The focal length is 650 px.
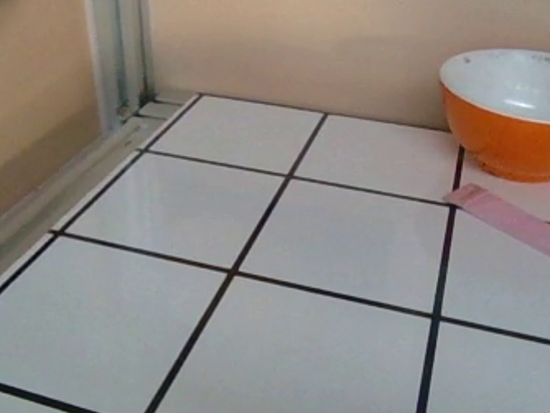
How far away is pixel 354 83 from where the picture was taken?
1.649 feet

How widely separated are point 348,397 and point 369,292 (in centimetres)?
6.8

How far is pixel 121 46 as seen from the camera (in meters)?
0.52

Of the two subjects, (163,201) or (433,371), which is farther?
(163,201)

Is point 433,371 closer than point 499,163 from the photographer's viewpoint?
Yes

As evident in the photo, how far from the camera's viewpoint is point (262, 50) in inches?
20.17

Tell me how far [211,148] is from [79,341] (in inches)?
7.30

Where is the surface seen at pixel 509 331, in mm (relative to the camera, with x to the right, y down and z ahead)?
(106, 57, 295)

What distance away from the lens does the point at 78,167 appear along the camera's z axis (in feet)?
1.36

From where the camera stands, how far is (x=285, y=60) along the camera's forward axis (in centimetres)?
51.0

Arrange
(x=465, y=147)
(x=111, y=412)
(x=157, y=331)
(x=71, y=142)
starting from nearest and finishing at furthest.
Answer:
(x=111, y=412), (x=157, y=331), (x=465, y=147), (x=71, y=142)

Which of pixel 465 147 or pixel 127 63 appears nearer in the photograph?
pixel 465 147

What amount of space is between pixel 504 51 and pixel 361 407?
29.0cm

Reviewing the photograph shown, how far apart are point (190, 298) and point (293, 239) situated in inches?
2.78

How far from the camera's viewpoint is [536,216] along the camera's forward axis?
0.38 meters

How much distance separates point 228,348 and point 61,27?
0.988 feet

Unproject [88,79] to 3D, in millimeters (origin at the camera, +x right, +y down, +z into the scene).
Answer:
(-148, -100, 513)

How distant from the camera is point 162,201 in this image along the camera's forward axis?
379 mm

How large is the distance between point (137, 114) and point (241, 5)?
0.12 metres

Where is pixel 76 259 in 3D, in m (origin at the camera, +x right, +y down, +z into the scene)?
(-0.101, 0.027, 0.331)

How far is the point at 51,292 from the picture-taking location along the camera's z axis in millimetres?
308

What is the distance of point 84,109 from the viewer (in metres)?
0.51

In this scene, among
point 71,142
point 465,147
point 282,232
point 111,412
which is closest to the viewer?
point 111,412
